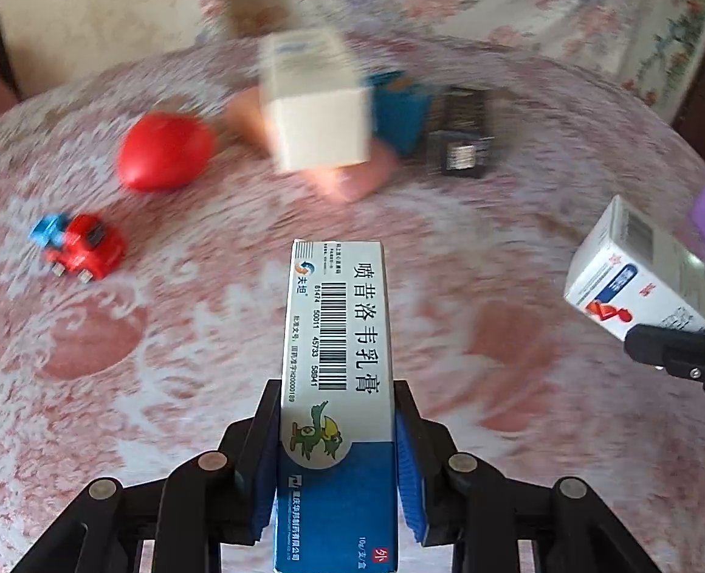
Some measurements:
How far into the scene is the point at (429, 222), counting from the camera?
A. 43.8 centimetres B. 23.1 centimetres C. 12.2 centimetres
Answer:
B
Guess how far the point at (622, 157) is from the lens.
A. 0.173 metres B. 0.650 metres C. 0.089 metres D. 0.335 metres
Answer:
D
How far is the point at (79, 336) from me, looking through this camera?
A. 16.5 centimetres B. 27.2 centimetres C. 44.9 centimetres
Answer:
A
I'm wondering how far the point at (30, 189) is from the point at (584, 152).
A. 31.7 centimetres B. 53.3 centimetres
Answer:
B
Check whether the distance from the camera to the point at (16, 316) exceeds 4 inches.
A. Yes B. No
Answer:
A
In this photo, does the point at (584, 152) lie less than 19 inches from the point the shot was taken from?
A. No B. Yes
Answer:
B
